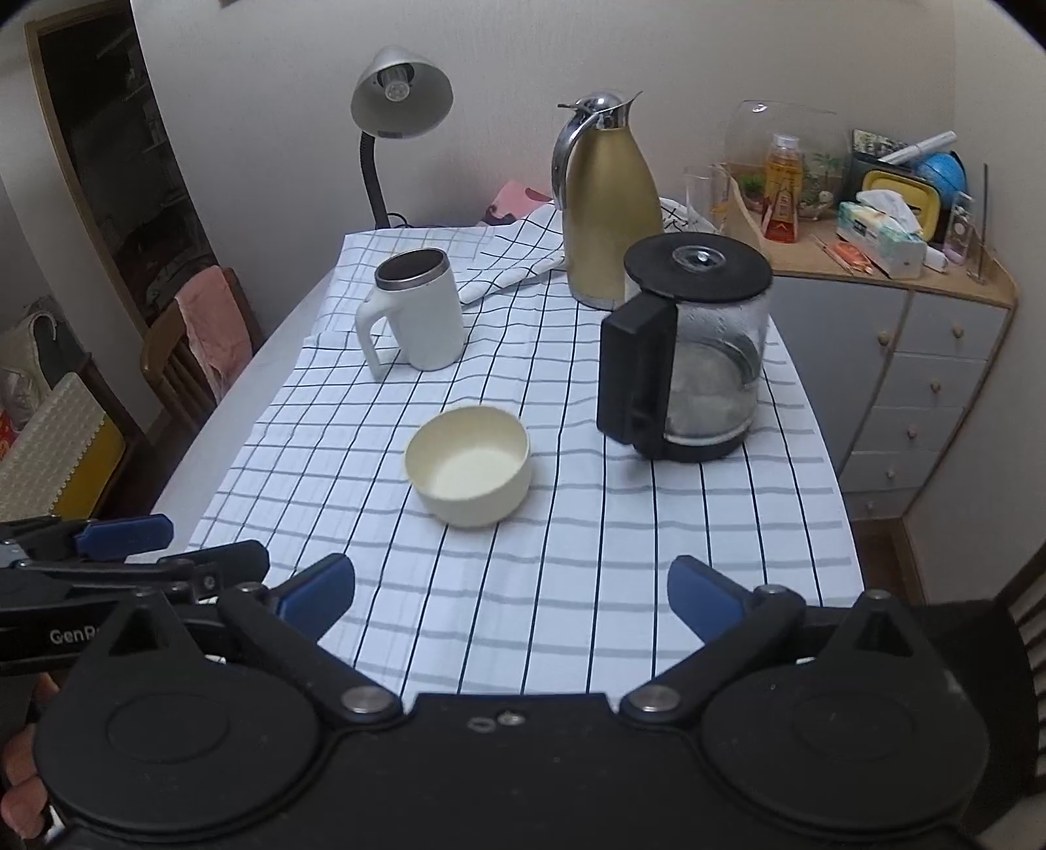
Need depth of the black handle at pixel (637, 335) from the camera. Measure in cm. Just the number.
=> 31.4
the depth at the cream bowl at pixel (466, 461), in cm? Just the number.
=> 47.6
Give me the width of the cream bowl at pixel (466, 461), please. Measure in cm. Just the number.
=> 11.3
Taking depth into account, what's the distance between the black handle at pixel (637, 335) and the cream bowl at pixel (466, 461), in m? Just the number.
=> 0.226
